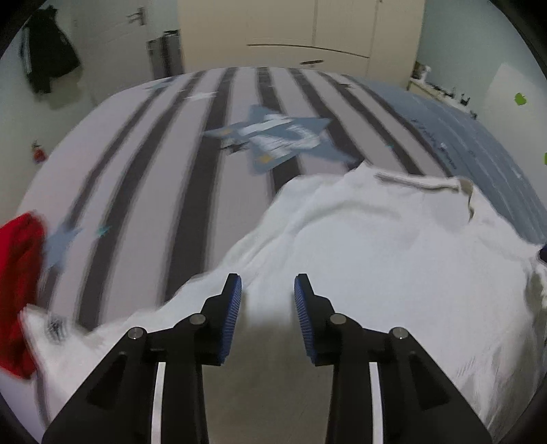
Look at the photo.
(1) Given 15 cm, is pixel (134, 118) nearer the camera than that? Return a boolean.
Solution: False
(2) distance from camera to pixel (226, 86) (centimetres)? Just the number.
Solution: 42.3
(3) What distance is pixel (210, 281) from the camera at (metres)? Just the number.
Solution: 0.153
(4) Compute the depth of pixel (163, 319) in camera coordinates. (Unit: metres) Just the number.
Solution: 0.133
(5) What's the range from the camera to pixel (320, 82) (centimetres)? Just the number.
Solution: 46.5
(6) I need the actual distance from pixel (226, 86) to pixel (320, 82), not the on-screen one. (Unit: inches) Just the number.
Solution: 9.9
